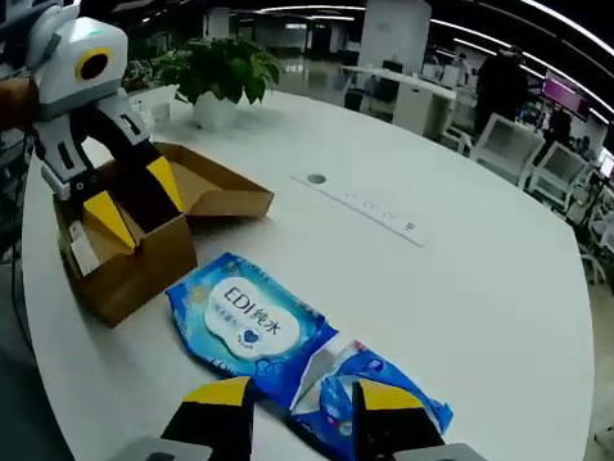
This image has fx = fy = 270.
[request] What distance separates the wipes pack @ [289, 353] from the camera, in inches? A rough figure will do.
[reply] About 10 in.
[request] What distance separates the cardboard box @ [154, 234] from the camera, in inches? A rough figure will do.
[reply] About 11 in.
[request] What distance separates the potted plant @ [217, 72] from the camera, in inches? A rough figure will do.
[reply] About 25 in.
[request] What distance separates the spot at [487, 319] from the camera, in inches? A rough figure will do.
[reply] About 13 in.
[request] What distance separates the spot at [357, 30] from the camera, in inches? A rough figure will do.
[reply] About 183 in.
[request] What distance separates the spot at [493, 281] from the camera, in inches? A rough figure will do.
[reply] About 15 in.
